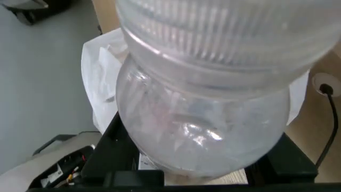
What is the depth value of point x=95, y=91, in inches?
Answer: 10.3
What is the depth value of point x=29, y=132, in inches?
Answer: 35.2
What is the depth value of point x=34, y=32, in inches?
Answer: 48.7
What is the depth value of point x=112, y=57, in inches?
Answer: 11.3
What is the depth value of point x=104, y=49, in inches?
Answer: 11.5
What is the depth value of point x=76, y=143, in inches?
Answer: 29.7
